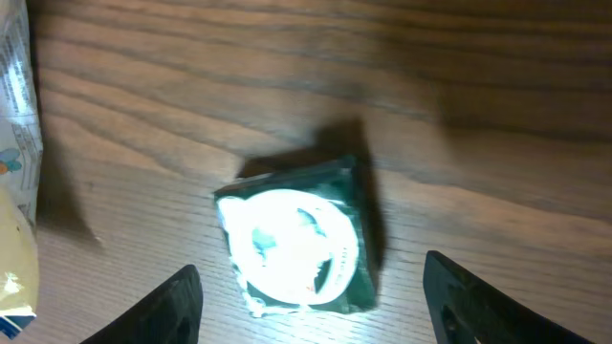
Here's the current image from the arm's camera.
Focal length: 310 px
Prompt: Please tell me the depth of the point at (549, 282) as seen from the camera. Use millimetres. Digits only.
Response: 134

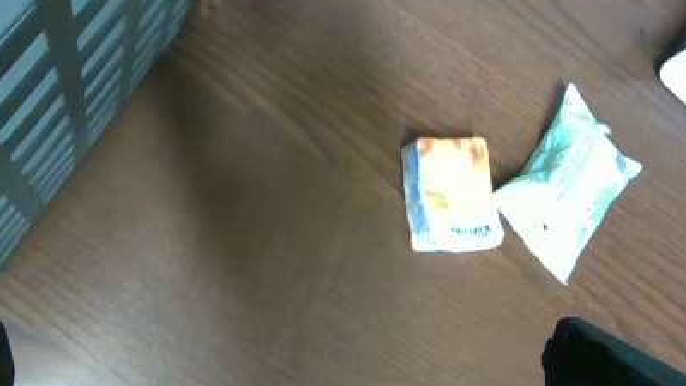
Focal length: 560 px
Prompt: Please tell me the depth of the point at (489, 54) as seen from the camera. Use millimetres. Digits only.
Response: 447

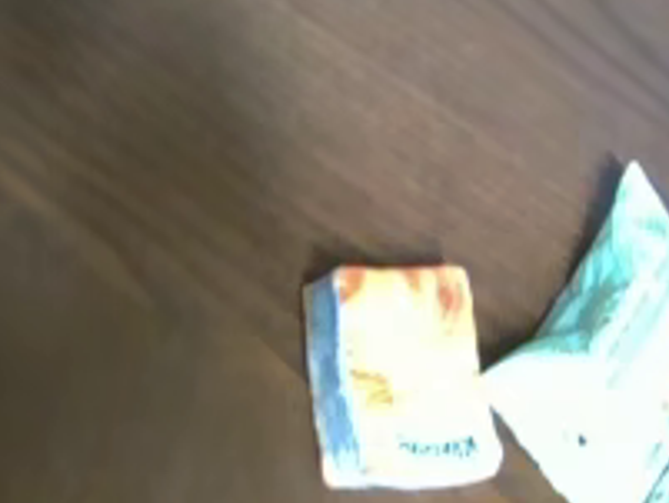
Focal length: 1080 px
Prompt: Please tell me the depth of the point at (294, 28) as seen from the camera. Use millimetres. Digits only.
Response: 442

